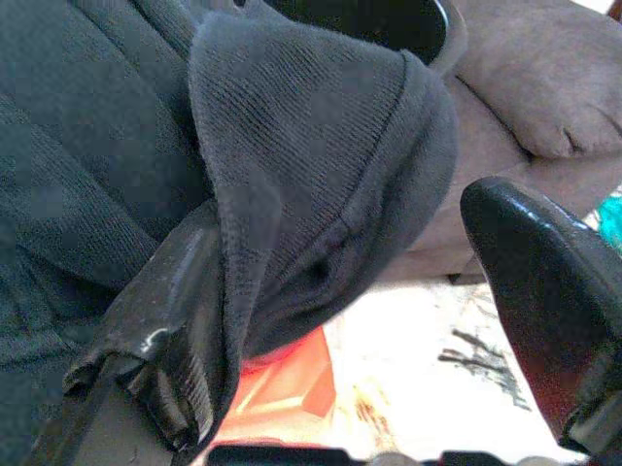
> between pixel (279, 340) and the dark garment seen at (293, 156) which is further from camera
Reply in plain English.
Pixel (279, 340) is farther.
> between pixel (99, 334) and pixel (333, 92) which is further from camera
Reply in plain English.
Pixel (333, 92) is farther.
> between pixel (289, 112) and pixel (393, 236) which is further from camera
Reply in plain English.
Pixel (393, 236) is farther.
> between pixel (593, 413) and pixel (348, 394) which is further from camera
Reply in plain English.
Pixel (348, 394) is farther.
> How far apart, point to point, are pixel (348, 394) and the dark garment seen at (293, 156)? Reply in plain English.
Around 78.1 cm.
